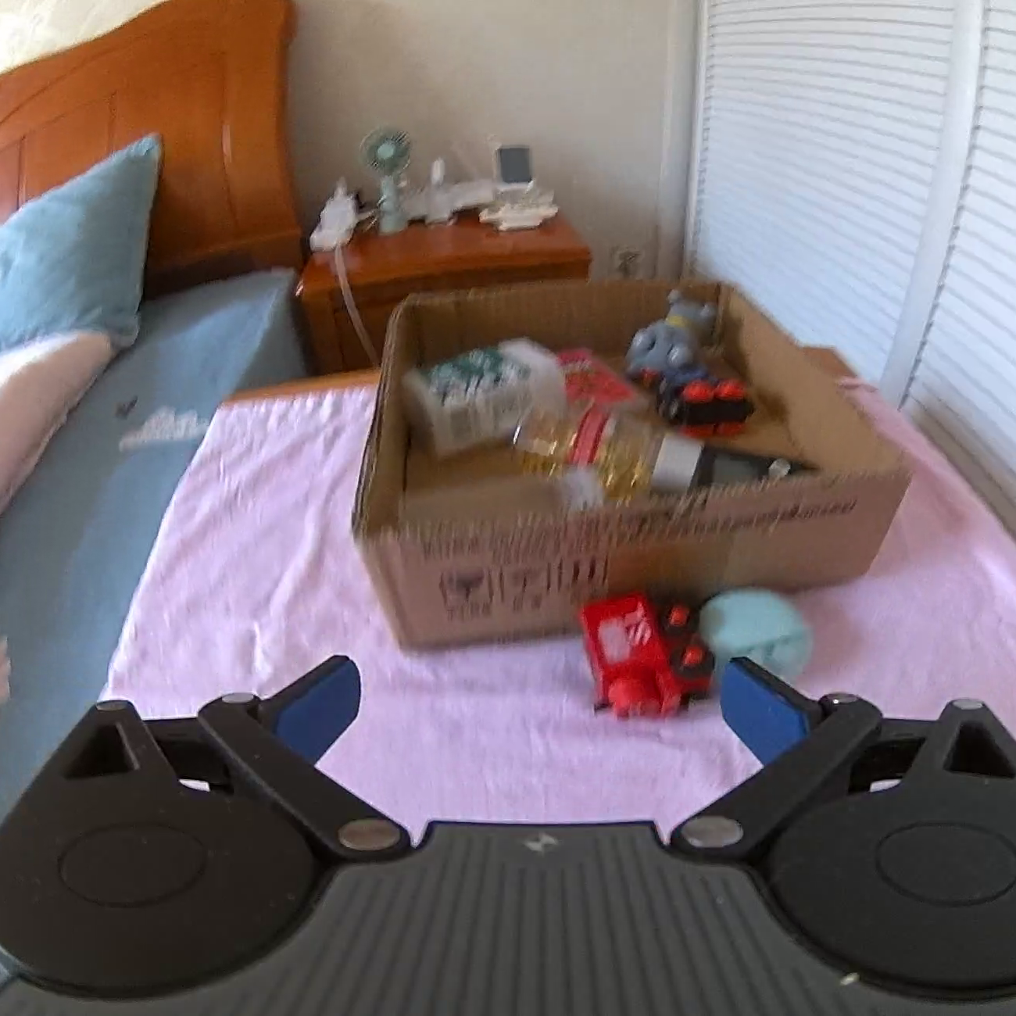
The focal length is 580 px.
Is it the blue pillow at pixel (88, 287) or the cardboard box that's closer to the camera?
The closer one is the cardboard box.
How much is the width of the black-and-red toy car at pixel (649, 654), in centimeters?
Looks like 4.8 centimetres.
